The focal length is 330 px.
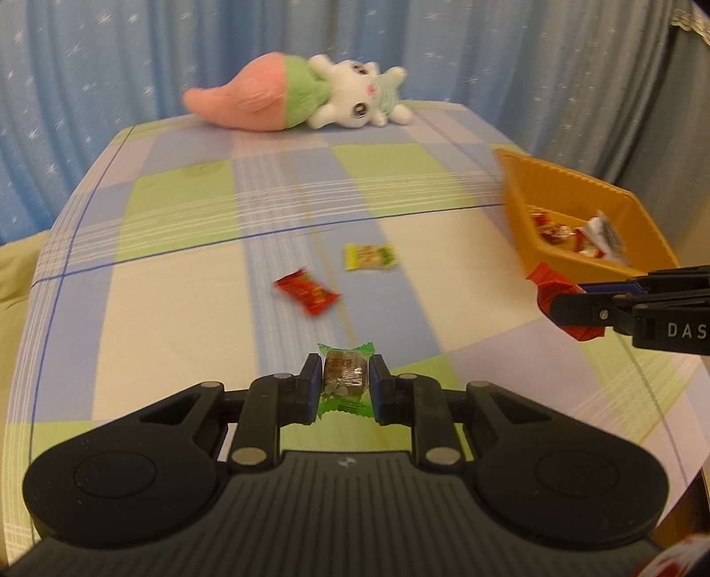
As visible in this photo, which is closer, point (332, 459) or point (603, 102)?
point (332, 459)

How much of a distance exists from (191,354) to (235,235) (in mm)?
141

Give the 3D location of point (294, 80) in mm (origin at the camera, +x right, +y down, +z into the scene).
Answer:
(-78, -301, 429)

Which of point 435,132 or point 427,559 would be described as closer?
point 427,559

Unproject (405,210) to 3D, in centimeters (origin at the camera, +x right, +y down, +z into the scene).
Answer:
(7.0, -8.4, 38.2)

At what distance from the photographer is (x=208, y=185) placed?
394 mm

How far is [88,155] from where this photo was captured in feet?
1.96

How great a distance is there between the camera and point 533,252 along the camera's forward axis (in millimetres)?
286

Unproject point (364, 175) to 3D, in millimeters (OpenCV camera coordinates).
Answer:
(24, -142, 428)

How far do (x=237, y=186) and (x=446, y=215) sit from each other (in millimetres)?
262

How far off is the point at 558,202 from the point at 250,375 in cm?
46.1

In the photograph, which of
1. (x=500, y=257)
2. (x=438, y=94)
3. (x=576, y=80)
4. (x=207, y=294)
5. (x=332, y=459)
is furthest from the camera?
(x=576, y=80)

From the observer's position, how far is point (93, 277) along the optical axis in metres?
0.28

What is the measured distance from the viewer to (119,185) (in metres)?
0.39

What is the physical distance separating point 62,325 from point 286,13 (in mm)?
639

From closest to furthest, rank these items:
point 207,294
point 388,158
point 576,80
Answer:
point 207,294 < point 388,158 < point 576,80

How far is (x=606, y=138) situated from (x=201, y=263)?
4.653 feet

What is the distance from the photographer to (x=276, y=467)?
58 millimetres

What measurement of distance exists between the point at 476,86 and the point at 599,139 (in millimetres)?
615

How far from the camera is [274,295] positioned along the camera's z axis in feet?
0.95

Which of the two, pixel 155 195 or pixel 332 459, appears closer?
pixel 332 459

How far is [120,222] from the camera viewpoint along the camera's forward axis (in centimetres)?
34.0

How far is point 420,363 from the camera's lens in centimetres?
25.5
